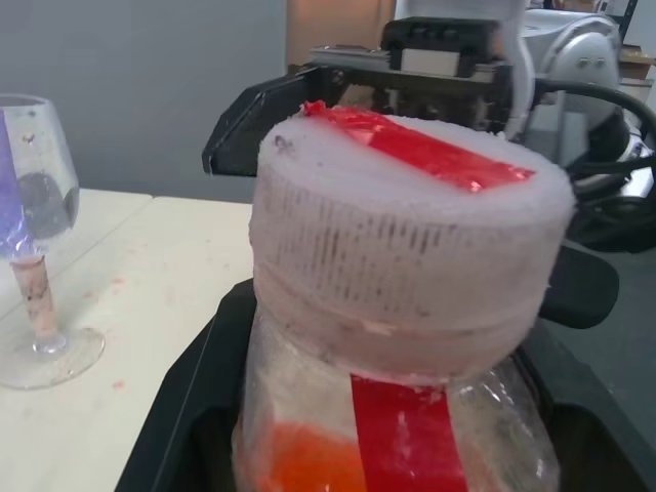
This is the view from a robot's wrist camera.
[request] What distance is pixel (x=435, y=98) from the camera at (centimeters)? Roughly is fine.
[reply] roughly 14 cm
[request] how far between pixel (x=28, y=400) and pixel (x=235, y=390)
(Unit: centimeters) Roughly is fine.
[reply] roughly 27 cm
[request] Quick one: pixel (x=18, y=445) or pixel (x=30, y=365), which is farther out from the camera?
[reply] pixel (x=30, y=365)
